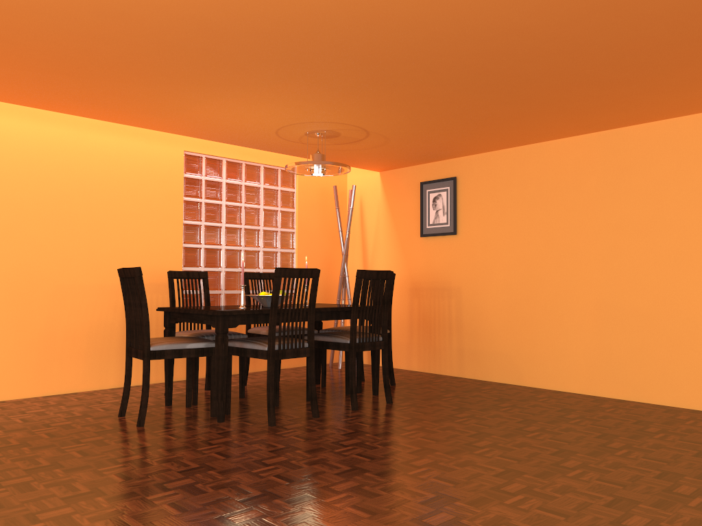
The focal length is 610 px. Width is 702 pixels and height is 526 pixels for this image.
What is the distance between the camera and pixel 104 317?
13.5ft

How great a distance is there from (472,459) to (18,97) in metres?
2.95

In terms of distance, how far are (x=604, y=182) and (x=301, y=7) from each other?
253 cm

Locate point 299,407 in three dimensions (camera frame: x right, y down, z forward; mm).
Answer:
(-295, 839, 3516)

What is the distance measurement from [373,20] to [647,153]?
2.26 meters

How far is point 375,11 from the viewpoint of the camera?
222 centimetres

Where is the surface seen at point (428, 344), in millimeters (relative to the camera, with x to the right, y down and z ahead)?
(627, 666, 4943)

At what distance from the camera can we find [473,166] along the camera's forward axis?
4665mm

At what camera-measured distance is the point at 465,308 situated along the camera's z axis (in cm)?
468

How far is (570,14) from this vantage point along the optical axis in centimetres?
225

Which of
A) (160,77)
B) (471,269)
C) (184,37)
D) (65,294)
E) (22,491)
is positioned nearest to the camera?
(22,491)

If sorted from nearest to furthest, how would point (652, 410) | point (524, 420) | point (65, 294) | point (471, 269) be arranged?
point (524, 420) < point (652, 410) < point (65, 294) < point (471, 269)

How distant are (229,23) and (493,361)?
10.2 feet

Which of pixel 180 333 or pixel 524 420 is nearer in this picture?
pixel 524 420

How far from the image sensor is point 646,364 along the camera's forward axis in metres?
3.70

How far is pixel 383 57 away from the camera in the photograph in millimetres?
2680

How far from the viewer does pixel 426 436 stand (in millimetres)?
2859

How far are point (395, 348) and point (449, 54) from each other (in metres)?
3.05

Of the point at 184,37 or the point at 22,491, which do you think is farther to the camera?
the point at 184,37

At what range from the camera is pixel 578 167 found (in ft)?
13.3

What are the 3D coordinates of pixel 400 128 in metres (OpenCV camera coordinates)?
(0.32, -0.86, 3.89)

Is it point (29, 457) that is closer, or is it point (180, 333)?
point (29, 457)

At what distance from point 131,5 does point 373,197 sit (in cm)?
342
